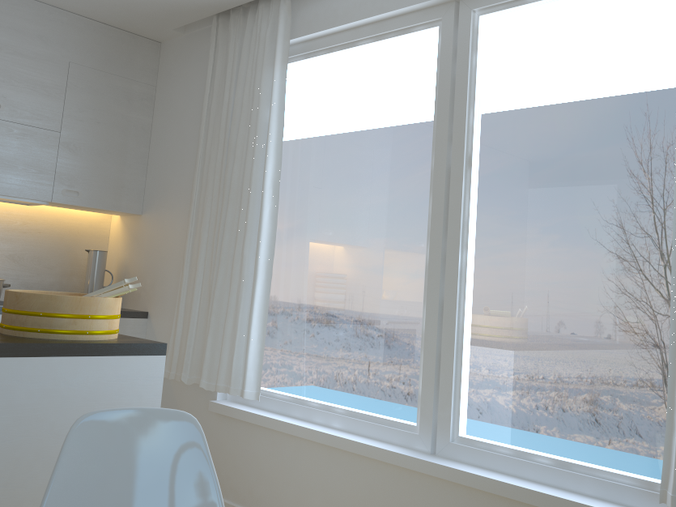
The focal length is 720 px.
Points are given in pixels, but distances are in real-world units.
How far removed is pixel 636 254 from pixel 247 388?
6.31ft

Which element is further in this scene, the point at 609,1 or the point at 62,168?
the point at 62,168

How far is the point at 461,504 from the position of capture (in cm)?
278

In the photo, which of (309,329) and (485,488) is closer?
(485,488)

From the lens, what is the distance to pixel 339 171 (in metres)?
3.51

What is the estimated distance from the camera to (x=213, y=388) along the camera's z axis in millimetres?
3685

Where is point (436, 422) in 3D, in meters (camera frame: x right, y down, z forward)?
(0.40, 0.68, 3.00)

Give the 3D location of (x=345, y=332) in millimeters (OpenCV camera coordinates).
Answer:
(34, 366, 3394)

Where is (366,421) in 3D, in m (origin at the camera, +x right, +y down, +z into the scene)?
(0.12, 0.73, 3.22)

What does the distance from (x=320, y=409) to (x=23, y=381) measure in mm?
1627

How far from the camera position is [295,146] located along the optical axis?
148 inches

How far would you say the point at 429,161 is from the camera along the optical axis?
3135 millimetres

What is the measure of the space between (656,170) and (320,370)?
1772 mm

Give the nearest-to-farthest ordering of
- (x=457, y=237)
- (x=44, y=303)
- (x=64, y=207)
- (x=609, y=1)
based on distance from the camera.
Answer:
(x=44, y=303)
(x=609, y=1)
(x=457, y=237)
(x=64, y=207)

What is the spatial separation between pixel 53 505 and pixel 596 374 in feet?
6.10

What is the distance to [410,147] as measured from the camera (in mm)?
3216

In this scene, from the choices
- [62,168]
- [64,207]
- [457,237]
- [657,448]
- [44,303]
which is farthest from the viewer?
[64,207]

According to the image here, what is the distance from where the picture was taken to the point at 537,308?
2.73m

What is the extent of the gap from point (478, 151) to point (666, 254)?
862 mm

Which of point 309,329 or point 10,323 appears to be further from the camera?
point 309,329

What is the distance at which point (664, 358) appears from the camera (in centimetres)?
240

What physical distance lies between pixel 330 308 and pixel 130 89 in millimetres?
2099

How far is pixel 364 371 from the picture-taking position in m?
3.29
